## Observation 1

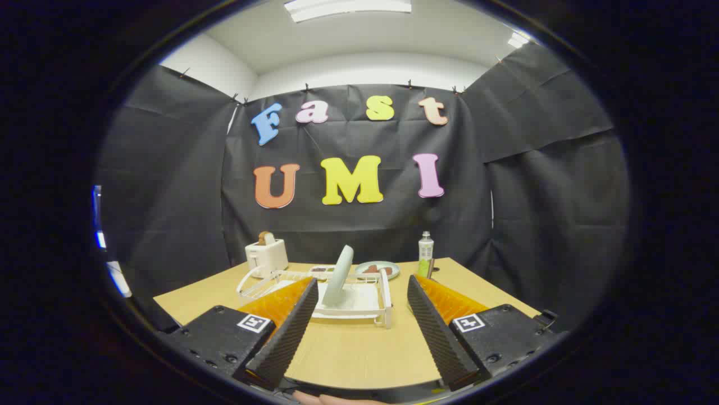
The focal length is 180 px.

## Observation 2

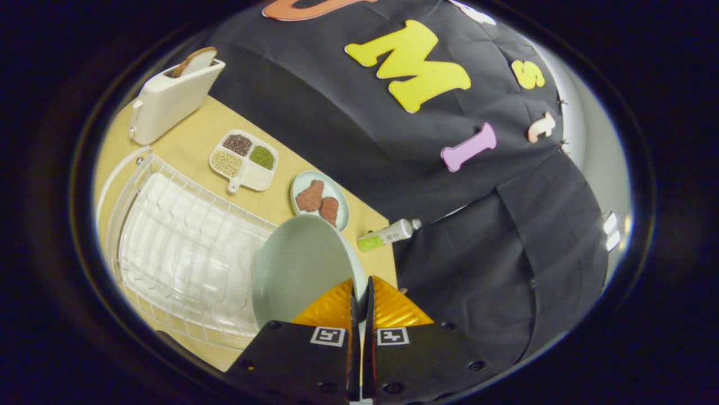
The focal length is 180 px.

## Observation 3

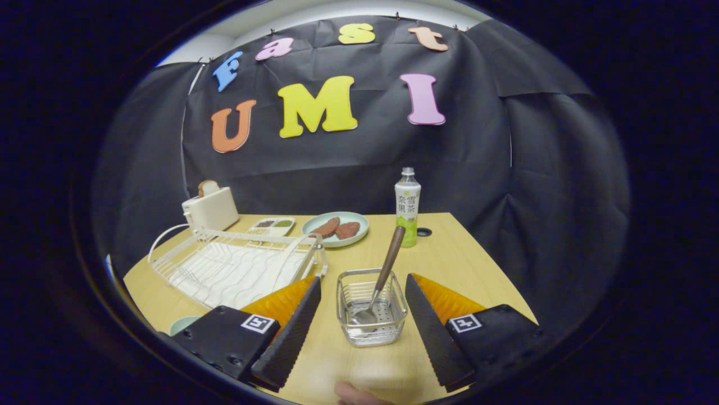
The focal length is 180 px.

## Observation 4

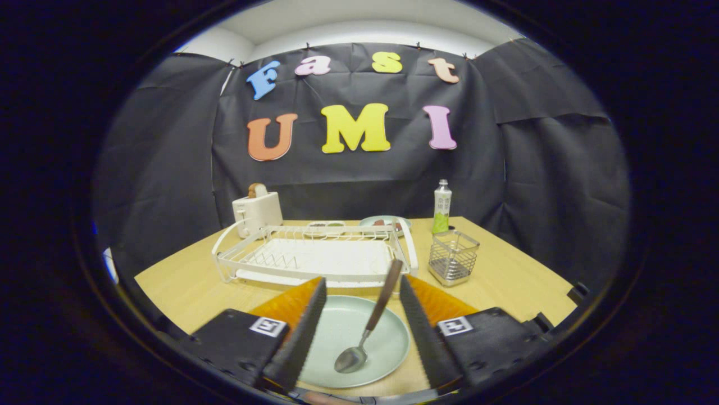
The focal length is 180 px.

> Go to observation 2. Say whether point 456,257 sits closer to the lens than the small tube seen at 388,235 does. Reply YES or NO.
NO.
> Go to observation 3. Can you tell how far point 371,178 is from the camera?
About 71.4 centimeters.
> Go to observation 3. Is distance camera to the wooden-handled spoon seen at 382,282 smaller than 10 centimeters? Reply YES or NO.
NO.
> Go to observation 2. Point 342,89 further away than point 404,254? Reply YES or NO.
NO.
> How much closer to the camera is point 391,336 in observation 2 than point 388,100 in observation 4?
74.3 centimeters.
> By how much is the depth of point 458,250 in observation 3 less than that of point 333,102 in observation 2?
6.8 centimeters.
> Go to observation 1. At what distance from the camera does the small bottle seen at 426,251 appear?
About 64.8 centimeters.
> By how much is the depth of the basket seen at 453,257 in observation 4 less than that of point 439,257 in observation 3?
7.6 centimeters.
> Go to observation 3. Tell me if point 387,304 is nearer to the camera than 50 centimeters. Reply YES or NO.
YES.
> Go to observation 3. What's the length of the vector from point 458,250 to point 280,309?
About 42.4 centimeters.
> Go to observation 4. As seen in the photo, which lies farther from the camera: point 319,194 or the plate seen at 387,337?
Point 319,194.
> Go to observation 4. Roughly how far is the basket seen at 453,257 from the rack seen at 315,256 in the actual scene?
About 32.5 centimeters.
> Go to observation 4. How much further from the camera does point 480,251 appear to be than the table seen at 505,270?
About 12.3 centimeters.
